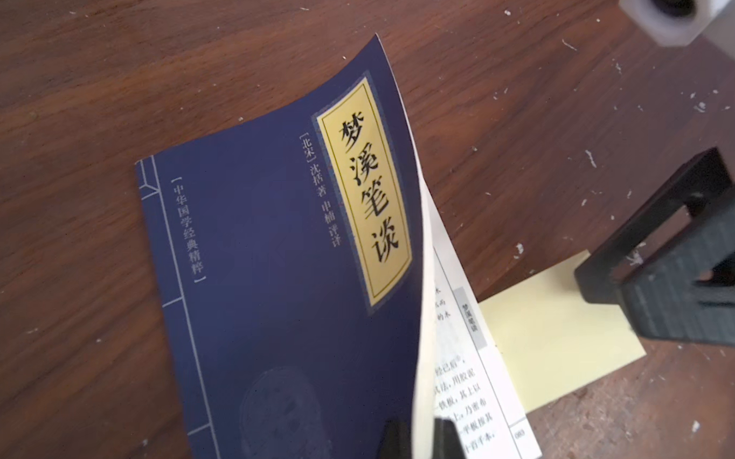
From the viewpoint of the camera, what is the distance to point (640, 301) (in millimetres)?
88

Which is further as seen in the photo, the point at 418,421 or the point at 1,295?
the point at 1,295

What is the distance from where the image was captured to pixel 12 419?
0.159 metres

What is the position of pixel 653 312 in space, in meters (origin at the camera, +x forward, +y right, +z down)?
(0.087, 0.076, 0.021)

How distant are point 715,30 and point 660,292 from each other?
0.097m

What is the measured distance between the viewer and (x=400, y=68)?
8.77 inches

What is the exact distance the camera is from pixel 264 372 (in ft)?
0.527

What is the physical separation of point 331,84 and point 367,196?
85mm

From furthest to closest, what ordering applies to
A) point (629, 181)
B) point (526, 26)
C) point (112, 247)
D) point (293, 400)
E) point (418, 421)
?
1. point (526, 26)
2. point (629, 181)
3. point (112, 247)
4. point (293, 400)
5. point (418, 421)

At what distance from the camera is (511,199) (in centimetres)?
19.9

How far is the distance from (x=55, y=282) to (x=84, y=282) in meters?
0.010

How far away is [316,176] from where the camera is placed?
0.184 metres

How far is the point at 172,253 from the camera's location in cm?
17.9

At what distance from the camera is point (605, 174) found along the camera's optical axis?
0.683ft

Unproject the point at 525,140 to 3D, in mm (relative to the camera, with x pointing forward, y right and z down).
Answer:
(213, 100, -52)

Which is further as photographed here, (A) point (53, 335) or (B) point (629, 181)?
(B) point (629, 181)

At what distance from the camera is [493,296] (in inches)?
7.11

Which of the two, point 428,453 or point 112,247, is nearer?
point 428,453

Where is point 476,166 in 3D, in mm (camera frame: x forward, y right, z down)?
(204, 65, -34)

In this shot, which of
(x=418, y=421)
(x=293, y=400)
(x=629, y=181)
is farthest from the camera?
(x=629, y=181)

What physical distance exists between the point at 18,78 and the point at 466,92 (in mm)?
233

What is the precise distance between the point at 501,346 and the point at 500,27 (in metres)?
0.204

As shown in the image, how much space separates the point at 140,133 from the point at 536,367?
0.225m
